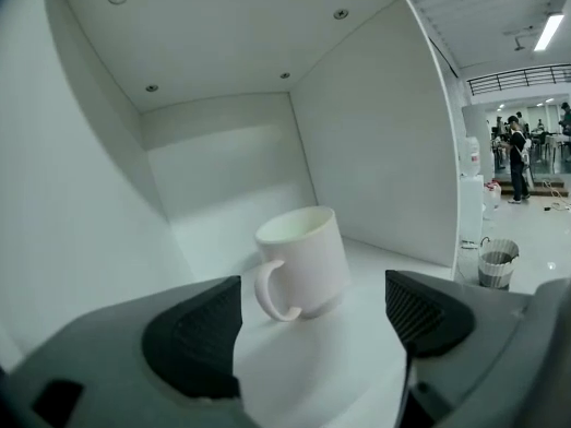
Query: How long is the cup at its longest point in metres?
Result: From one end to the other, the cup is roughly 0.110 m.
